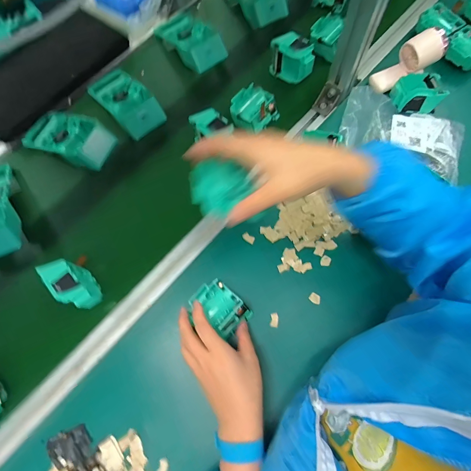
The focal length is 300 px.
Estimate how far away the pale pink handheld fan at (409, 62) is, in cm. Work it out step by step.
Edge pixels: (369, 84), (446, 36)
Real size ≈ 16.8 cm
Apparent size = √((446 - 369)² + (84 - 36)²) = 91 px
Depth = focal length · real size / apparent size = 300 · 16.8 / 91 = 55.4 cm
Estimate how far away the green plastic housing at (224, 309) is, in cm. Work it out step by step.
Edge pixels: (195, 292), (247, 320)
Real size ≈ 8.8 cm
Apparent size = √((247 - 195)² + (320 - 292)²) = 59 px
Depth = focal length · real size / apparent size = 300 · 8.8 / 59 = 44.7 cm
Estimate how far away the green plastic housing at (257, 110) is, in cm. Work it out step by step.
Edge pixels: (229, 112), (279, 112)
Real size ≈ 9.3 cm
Apparent size = 279 - 229 = 50 px
Depth = focal length · real size / apparent size = 300 · 9.3 / 50 = 55.8 cm
